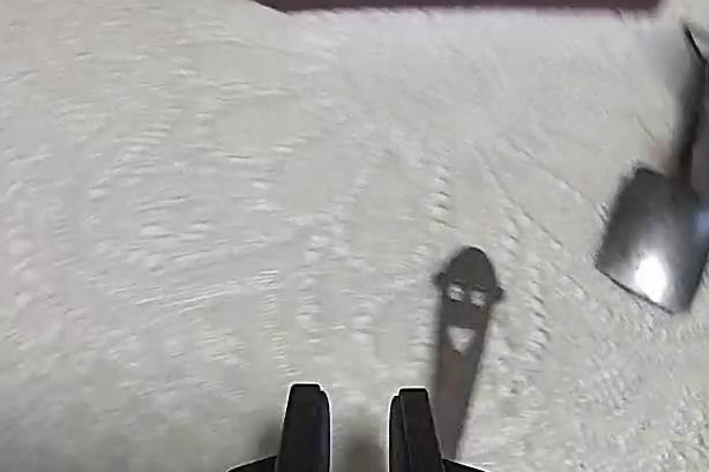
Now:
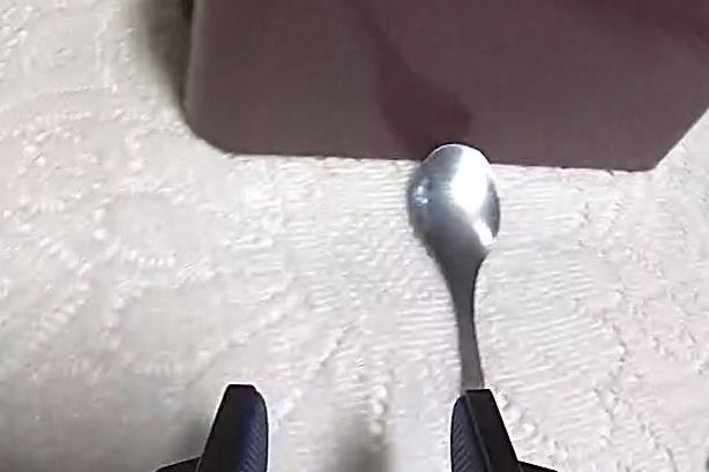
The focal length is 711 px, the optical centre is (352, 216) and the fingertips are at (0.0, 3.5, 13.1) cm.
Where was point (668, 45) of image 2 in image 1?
out of view
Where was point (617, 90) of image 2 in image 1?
out of view
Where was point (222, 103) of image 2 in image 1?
out of view
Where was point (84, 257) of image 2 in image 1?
[175, 87]
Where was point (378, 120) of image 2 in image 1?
out of view
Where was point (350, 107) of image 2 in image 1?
out of view
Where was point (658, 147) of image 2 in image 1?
out of view
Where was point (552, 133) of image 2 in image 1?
out of view
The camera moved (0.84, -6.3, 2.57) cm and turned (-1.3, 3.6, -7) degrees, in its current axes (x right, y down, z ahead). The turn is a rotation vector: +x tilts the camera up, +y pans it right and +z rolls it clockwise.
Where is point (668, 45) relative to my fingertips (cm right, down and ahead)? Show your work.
Same point in image 1: out of view, so can't triangulate
Depth ≈ 20.5 cm
Right of the camera ≈ 10.0 cm
Down from the camera ≈ -5.4 cm
From the fingertips = (right, down, depth) − fingertips = (10.0, -5.4, 20.5) − (0.0, 3.5, 13.1) = (10.0, -8.9, 7.4) cm
Is that point where the fingertips would close? no
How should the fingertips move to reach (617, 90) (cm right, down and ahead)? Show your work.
Same point in image 1: out of view, so can't triangulate
Depth ≈ 22.0 cm
Right of the camera ≈ 8.7 cm
Down from the camera ≈ -4.1 cm
From the fingertips = (right, down, depth) − fingertips = (8.7, -4.1, 22.0) − (0.0, 3.5, 13.1) = (8.7, -7.6, 8.9) cm
Is that point where the fingertips would close? no
